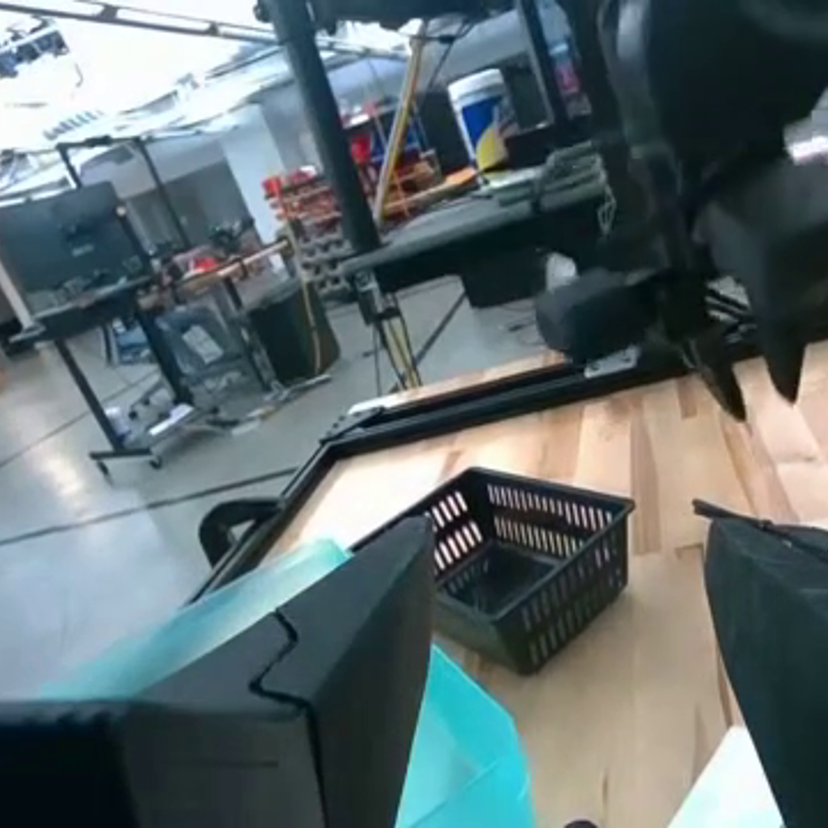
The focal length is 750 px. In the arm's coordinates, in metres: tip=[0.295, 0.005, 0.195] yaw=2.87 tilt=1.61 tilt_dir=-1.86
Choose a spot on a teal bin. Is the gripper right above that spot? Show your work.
Teal bin: pixel (465, 792)
Spot straight below the gripper: below the image
Error right in the image ≈ -0.073 m
Error up in the image ≈ 0.136 m
Image right, in the arm's axes = (cos(yaw), sin(yaw)) = (cos(2.87), sin(2.87)) = (-0.963, 0.268)
Image up, in the arm's axes = (-sin(yaw), cos(yaw)) = (-0.268, -0.963)
Move = error right * image right + error up * image up = -0.073 * (-0.963, 0.268) + 0.136 * (-0.268, -0.963) = (0.034, -0.151) m
New position = tip + move = (0.295, 0.005) + (0.034, -0.151) = (0.329, -0.146) m
Distance to move = sqrt(0.034^2 + (-0.151)^2) = 0.155 m
Lined up (within 0.02 m)? 0.155 >= 0.02, so no
